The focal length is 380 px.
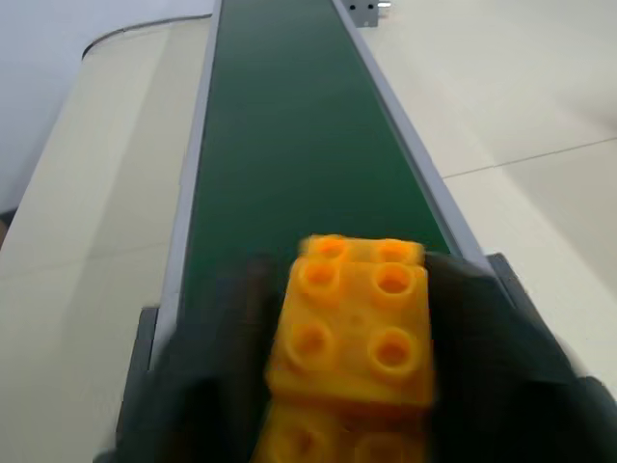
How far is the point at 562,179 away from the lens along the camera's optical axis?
0.764 ft

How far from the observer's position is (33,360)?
0.183 metres

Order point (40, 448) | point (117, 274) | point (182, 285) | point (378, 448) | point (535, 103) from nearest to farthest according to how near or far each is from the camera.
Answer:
point (378, 448)
point (182, 285)
point (40, 448)
point (117, 274)
point (535, 103)

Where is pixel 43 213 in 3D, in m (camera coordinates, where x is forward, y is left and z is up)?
(0.261, 0.184, 0.014)

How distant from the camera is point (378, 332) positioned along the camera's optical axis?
76mm

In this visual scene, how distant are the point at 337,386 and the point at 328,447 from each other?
1.1 cm

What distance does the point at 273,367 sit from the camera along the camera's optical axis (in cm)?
7.6

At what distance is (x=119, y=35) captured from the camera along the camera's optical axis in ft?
1.573

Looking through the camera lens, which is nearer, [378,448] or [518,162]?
[378,448]

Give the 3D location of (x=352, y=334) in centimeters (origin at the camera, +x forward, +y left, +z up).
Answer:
(7.7, -0.9, -2.0)

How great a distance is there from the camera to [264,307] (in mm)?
83

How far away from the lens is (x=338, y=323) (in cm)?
7.8

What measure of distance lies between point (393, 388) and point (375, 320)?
1.3cm

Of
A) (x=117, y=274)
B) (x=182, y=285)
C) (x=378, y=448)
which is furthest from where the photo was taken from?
(x=117, y=274)

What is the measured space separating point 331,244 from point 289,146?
62mm

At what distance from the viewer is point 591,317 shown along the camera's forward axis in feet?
0.558

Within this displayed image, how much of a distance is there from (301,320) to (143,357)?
0.039m

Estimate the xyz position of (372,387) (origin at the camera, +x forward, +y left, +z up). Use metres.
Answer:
(0.071, -0.012, -0.029)

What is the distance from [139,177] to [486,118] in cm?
26.1

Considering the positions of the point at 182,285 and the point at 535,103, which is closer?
the point at 182,285

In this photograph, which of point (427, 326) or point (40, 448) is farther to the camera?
point (40, 448)

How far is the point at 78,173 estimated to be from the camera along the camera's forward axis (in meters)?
0.290

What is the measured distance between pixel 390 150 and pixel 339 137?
21mm
